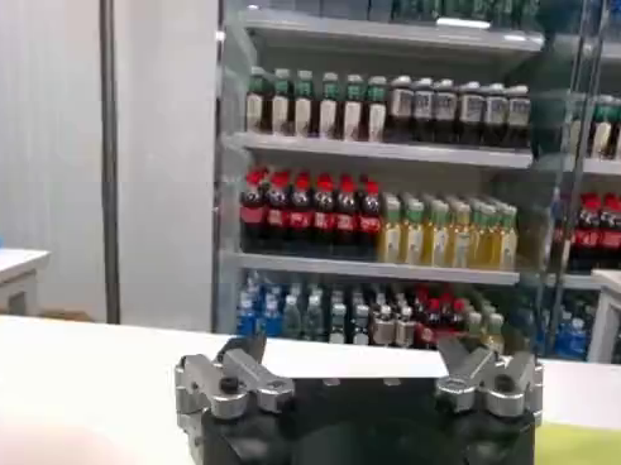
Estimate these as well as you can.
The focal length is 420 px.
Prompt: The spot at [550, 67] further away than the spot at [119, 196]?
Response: no

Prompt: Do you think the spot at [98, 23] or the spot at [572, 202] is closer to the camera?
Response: the spot at [572, 202]

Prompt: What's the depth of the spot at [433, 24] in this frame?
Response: approx. 124cm

